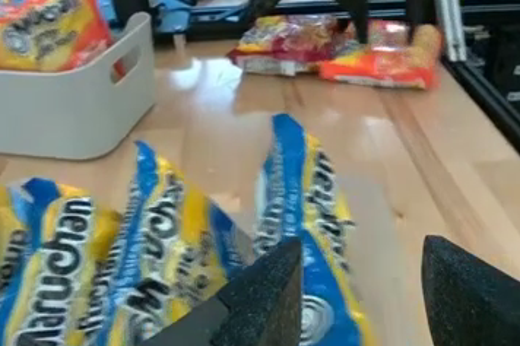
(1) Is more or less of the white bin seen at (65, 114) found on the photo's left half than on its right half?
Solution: more
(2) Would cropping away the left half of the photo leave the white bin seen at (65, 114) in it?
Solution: no
